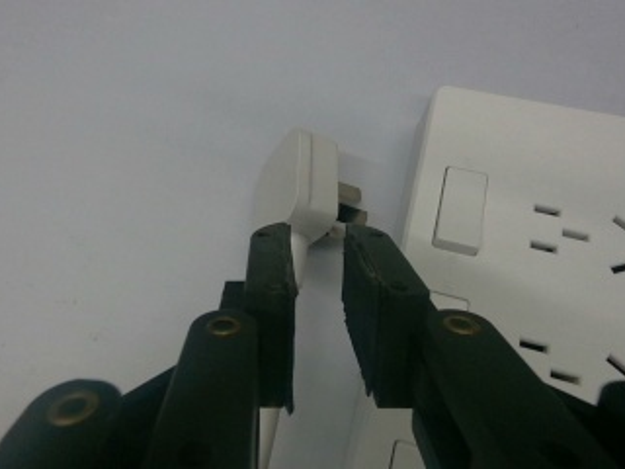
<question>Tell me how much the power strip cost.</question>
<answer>Can't tell from the photo.</answer>
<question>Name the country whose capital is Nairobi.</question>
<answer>Kenya</answer>
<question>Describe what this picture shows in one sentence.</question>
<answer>A dark two-fingered gripper is positioned near a white plug with a cord, beside a white power strip on a pale surface.</answer>
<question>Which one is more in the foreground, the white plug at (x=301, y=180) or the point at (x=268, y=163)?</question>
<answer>The white plug at (x=301, y=180).</answer>
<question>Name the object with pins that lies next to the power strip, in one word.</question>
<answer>Plug</answer>
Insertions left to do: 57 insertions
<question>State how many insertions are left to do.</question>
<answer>57 insertions</answer>
